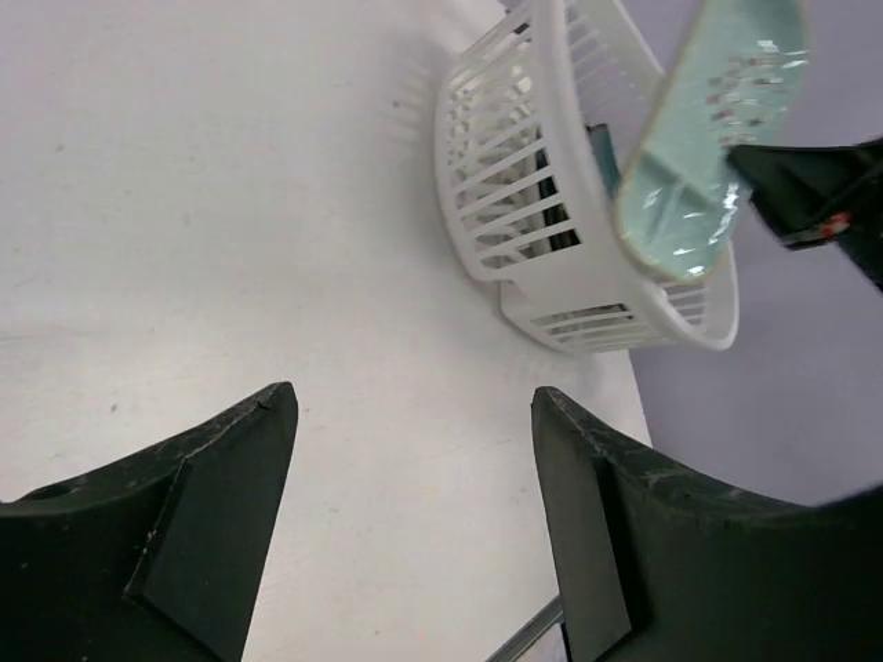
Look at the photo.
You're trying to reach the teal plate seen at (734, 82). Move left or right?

To bring the tool in line with the teal plate seen at (734, 82), nudge it right.

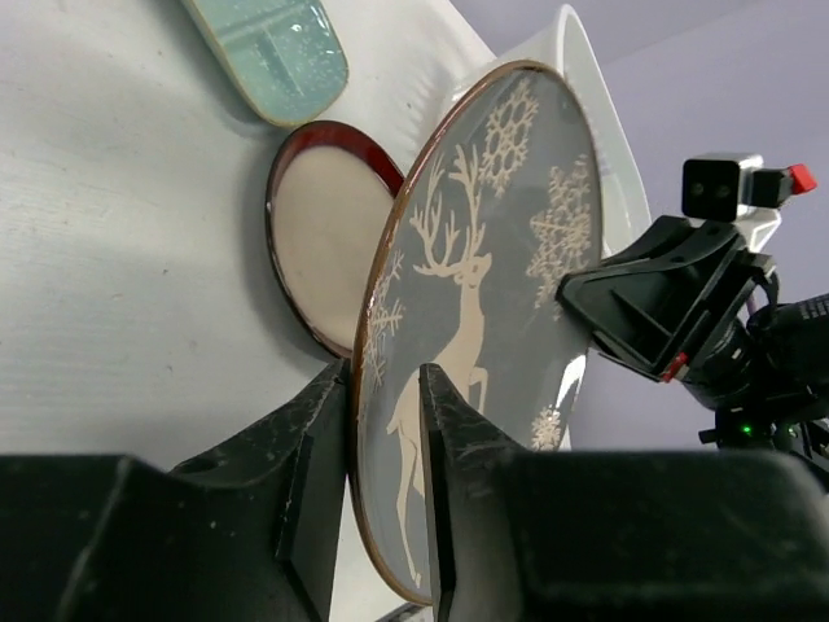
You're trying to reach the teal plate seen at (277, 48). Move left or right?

To bring the tool in line with the teal plate seen at (277, 48), nudge it left.

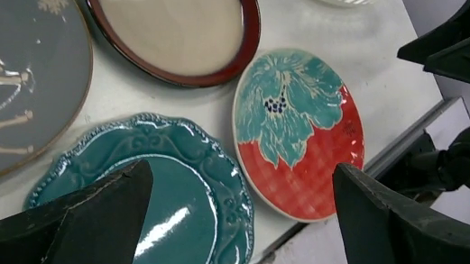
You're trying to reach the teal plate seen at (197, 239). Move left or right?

To bring the tool in line with the teal plate seen at (197, 239), nudge it left.

